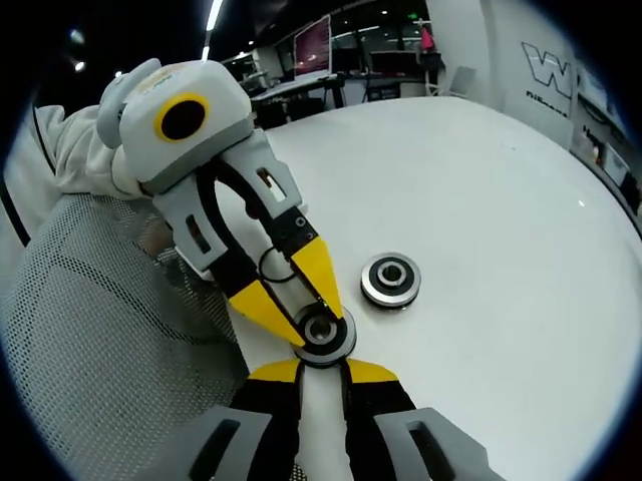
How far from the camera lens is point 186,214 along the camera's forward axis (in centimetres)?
10.5

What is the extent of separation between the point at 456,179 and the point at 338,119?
36.2 centimetres

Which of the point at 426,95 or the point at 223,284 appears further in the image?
the point at 426,95

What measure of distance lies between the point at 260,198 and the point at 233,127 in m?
0.046

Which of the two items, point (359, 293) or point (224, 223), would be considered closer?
point (224, 223)

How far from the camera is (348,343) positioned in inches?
4.67

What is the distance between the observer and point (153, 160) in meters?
0.076

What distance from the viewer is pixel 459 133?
33.6cm

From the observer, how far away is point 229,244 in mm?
113

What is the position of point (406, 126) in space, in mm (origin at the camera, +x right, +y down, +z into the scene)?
(179, -280, 372)

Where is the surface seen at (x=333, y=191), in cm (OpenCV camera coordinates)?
(1.1, -7.6, 24.5)

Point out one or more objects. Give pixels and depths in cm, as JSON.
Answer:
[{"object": "wheel", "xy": [323, 337], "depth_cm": 12.5}]

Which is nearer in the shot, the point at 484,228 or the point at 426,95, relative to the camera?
the point at 484,228

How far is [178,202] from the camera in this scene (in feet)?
0.339

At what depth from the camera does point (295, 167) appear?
30.4 centimetres

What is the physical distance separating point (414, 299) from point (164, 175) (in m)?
0.179

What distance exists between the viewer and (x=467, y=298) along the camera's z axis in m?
0.135

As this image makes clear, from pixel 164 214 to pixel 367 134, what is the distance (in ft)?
1.237
